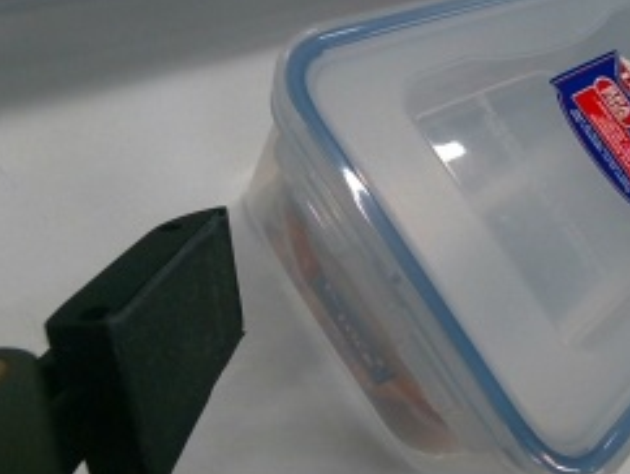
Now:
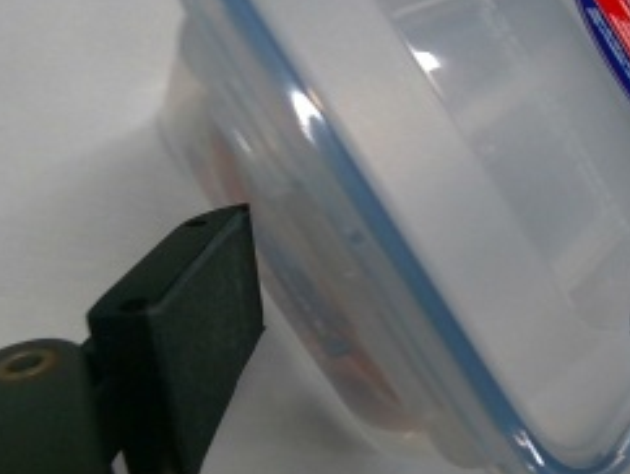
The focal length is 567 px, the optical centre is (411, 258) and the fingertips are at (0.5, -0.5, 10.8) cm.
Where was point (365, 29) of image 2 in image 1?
[400, 133]
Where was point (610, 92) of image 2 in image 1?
[590, 172]
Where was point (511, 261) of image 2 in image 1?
[512, 298]
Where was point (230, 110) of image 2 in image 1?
[307, 192]
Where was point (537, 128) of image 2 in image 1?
[530, 200]
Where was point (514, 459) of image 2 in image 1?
[516, 446]
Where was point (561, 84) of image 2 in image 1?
[548, 167]
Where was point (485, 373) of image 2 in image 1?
[493, 375]
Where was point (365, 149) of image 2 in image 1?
[401, 217]
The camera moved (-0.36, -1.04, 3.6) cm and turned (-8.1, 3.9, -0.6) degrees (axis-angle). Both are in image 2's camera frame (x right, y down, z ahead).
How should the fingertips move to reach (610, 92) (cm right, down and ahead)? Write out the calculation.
Match in image 1: (590, 172)
Lens distortion: small
Without the rotation = (590, 172) rotated by (8.1, -3.9, 0.6) degrees = (555, 92)
Disparity in x = 555 - 610 = -55 px
Pixels from centre = 555 - 411 = 144 px
Depth = (focal length * move right - pixels from centre * move ahead) / disparity = (567 * (-0.36) - 144 * 3.6) / (-55) = (-204.12 - 518.4) / (-55) = -722.52 / (-55) = 13.1 cm
Right of the camera = (x - centre x) * depth / focal length = (610 - 411) * 13.1 / 567 = 4.6 cm
Down from the camera = (y - centre y) * depth / focal length = (92 - 258) * 13.1 / 567 = -3.8 cm
From the fingertips = (right, down, depth) - fingertips = (4.6, -3.8, 13.1) - (0.5, -0.5, 10.8) = (4.1, -3.3, 2.3) cm
If I closed now, would that point be between the fingertips? no
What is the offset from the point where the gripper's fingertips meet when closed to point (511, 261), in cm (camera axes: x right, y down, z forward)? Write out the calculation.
Match in image 1: (512, 298)
Lens distortion: small
Without the rotation = (512, 298) rotated by (8.1, -3.9, 0.6) degrees = (473, 219)
Disparity in y = 219 - 261 = -42 px
Pixels from centre = 219 - 258 = -39 px
Depth = (focal length * move down - pixels from centre * move ahead) / disparity = (567 * (-1.04) - (-39) * 3.6) / (-42) = (-589.68 - (-140.4)) / (-42) = -449.28 / (-42) = 10.7 cm
Right of the camera = (x - centre x) * depth / focal length = (511 - 411) * 10.7 / 567 = 1.9 cm
Down from the camera = (y - centre y) * depth / focal length = (261 - 258) * 10.7 / 567 = 0.1 cm
From the fingertips = (right, down, depth) - fingertips = (1.9, 0.1, 10.7) - (0.5, -0.5, 10.8) = (1.4, 0.6, -0.1) cm
If I closed now, would that point be between the fingertips? yes
